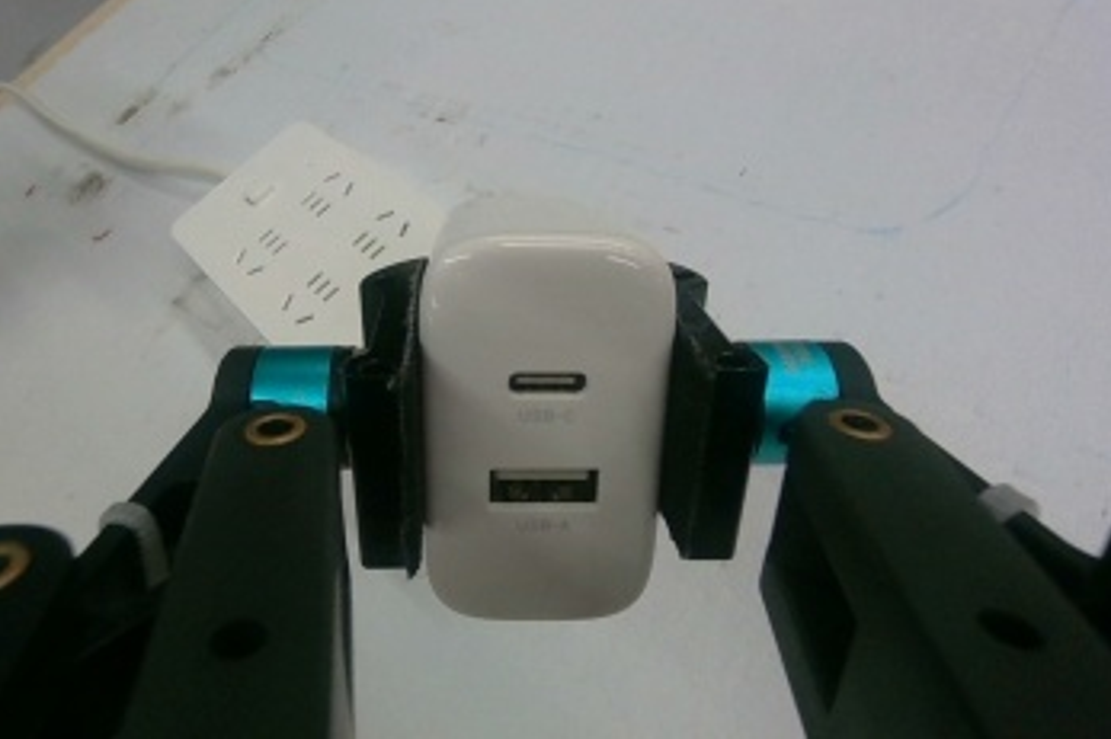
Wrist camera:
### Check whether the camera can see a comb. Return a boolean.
False

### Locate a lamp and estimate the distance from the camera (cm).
This photo doesn't show any lamp.

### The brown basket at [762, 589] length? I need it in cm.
I can't find the brown basket in this picture.

### Quick question, how long is the charger at [552, 423]? I need it in cm.
6.1 cm or so.

